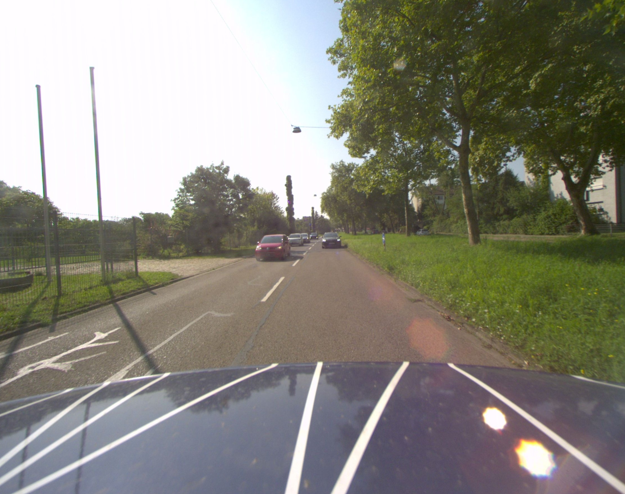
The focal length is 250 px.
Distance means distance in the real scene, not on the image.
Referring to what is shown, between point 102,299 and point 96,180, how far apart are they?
4059 millimetres

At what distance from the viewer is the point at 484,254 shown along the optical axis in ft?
24.5

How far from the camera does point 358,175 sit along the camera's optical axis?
25.3 meters

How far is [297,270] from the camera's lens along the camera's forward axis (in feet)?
36.5

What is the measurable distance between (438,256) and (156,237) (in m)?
20.3

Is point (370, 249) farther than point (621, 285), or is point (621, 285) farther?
point (370, 249)

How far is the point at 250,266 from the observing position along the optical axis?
13345mm

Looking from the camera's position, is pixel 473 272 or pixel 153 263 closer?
pixel 473 272

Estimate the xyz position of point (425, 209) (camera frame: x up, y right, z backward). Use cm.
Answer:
(1063, 3144, -6955)

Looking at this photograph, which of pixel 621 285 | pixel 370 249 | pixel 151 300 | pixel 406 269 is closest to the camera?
pixel 621 285

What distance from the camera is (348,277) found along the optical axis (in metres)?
8.82

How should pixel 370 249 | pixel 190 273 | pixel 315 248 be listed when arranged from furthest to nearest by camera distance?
pixel 315 248, pixel 370 249, pixel 190 273

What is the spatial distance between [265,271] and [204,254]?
12.8 m

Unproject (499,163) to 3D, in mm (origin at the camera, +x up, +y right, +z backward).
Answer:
(7803, 17546, -22982)

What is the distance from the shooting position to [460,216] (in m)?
50.1

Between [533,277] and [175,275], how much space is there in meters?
11.3

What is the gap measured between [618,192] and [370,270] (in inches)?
1343

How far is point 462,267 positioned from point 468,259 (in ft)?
5.32

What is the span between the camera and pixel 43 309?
5.75 m

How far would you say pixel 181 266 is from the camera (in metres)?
13.6

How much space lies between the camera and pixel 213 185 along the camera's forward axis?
82.4 feet

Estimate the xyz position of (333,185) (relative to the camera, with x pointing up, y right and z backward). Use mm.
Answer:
(13456, 4524, -54510)
